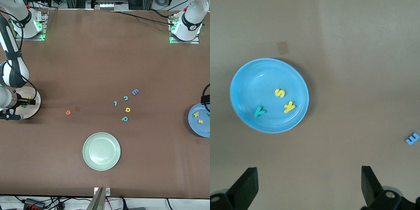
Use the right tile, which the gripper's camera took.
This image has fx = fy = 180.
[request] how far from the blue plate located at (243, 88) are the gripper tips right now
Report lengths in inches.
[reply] roughly 14.0 in
